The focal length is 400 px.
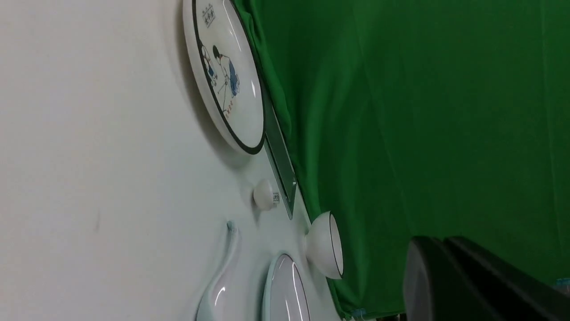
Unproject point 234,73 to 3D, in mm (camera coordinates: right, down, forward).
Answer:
(-61, -110, 478)

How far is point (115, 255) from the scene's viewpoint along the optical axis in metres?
0.23

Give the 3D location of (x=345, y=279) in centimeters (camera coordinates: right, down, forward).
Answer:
(12.7, 24.5, 86.7)

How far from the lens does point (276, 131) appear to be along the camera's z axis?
2.143ft

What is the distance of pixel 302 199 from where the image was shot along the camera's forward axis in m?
0.75

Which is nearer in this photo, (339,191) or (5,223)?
(5,223)

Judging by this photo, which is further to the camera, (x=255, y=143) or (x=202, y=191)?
(x=255, y=143)

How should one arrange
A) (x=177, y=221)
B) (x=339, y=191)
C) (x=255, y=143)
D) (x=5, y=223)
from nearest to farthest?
(x=5, y=223)
(x=177, y=221)
(x=255, y=143)
(x=339, y=191)

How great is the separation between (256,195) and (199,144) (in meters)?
0.12

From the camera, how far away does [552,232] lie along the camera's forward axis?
770 mm

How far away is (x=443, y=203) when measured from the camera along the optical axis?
0.76m

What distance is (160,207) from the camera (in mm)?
278

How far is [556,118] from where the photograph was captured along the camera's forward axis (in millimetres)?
655

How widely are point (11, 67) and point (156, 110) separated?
119 millimetres

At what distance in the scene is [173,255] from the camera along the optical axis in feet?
0.93

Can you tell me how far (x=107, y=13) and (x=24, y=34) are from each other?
0.263 ft

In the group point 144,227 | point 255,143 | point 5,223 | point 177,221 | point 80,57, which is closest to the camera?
point 5,223

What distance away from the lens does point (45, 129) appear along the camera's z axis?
194 mm

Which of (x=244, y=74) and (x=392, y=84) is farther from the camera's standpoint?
(x=392, y=84)

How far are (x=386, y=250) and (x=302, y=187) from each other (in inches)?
9.24

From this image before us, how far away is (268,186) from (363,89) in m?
0.29

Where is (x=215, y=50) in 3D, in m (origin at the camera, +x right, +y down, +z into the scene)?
(-0.075, -0.122, 0.428)

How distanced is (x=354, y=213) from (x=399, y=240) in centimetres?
11.6
